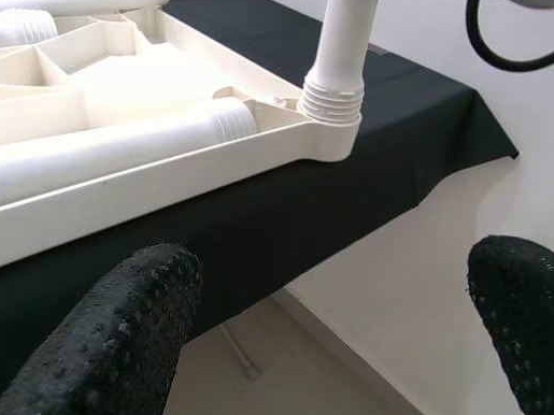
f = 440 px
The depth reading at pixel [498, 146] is 0.553 m.
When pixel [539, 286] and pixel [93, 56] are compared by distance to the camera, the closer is pixel [539, 286].
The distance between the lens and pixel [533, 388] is 0.074 m.
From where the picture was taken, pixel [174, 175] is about 0.279 m away.
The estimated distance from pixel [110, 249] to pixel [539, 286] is 0.229 m.
